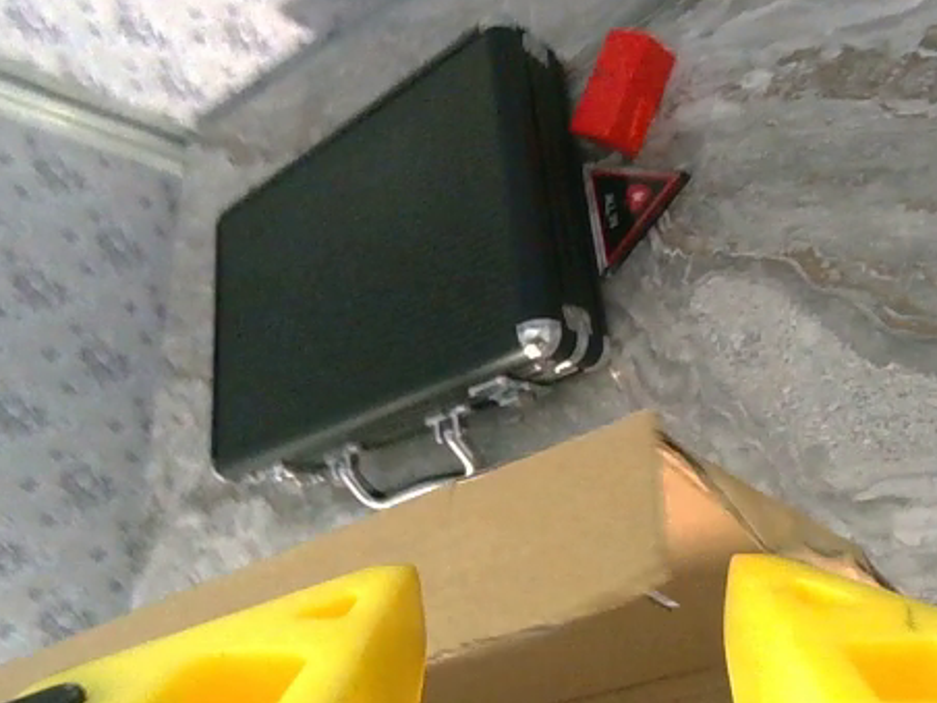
Query: Horizontal alignment with the small red block requires moving which way, left or right?
Result: right
Query: Checking: how far is the box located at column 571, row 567 from my camera right now? No need to be exact. Write numbers in words.
Result: one hundred thirty-two millimetres
Query: what depth is the small red block at
No need to be exact. Write numbers in words.
Result: four hundred twenty-eight millimetres
Query: Tell me if the tool tip is pointed at the box with no more than 39 millimetres of miss. (Y/N)
Result: Y
